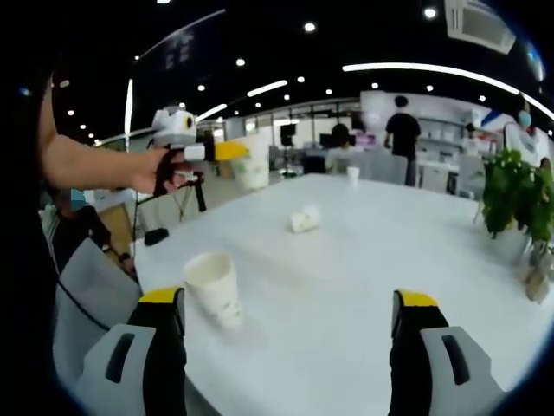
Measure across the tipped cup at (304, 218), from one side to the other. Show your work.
Physical span: about 6.6 cm
Edge pixels: (302, 209), (308, 231)
Apparent span = sqrt((308 - 302)^2 + (231 - 209)^2) = 23 px
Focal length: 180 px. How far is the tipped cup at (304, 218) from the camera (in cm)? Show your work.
Depth = focal length * physical span / apparent span = 180 * 6.6 / 23 = 51.7 cm
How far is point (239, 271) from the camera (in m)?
0.37
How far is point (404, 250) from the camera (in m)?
0.38
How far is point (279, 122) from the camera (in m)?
5.61
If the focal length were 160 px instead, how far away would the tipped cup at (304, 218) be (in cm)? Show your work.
Depth = focal length * physical span / apparent span = 160 * 6.6 / 23 = 45.9 cm
